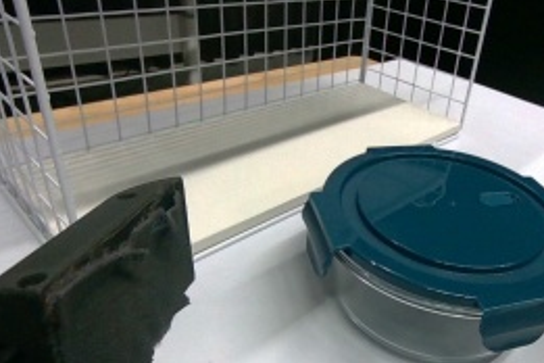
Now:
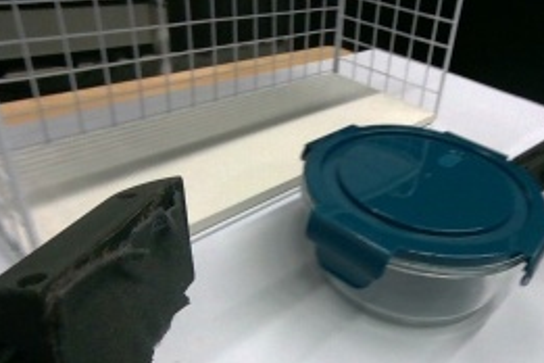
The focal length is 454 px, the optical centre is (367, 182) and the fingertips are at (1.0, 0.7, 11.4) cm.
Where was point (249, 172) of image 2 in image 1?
[275, 181]
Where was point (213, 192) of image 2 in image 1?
[241, 200]
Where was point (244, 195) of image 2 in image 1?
[270, 203]
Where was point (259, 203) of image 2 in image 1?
[282, 212]
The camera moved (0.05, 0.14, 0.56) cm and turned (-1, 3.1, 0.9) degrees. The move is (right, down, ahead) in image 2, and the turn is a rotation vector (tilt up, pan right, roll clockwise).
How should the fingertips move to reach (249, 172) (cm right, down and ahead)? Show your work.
Same point in image 1: (275, 181)
Lens distortion: small
With the camera's turn undone = (275, 181) rotated by (1, -3.1, -0.9) degrees = (249, 175)
Disparity in y = 175 − 172 = 3 px, too small to triangulate
Depth ≈ 35.7 cm
Right of the camera = (x − centre x) × depth / focal length = (249 − 367) × 35.7 / 454 = -9.3 cm
Down from the camera = (y − centre y) × depth / focal length = (172 − 182) × 35.7 / 454 = -0.8 cm
Offset = (right, down, depth) − fingertips = (-9.3, -0.8, 35.7) − (1.0, 0.7, 11.4) = (-10.3, -1.5, 24.3) cm
Would closing now pinch that exact spot? no
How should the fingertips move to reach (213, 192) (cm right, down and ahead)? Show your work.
Same point in image 1: (241, 200)
Lens distortion: small
With the camera's turn undone = (241, 200) rotated by (1, -3.1, -0.9) degrees = (214, 195)
Disparity in y = 195 − 192 = 3 px, too small to triangulate
Depth ≈ 32.7 cm
Right of the camera = (x − centre x) × depth / focal length = (213 − 367) × 32.7 / 454 = -11.1 cm
Down from the camera = (y − centre y) × depth / focal length = (192 − 182) × 32.7 / 454 = 0.7 cm
Offset = (right, down, depth) − fingertips = (-11.1, 0.7, 32.7) − (1.0, 0.7, 11.4) = (-12.1, 0.0, 21.3) cm
Would closing now pinch that exact spot? no
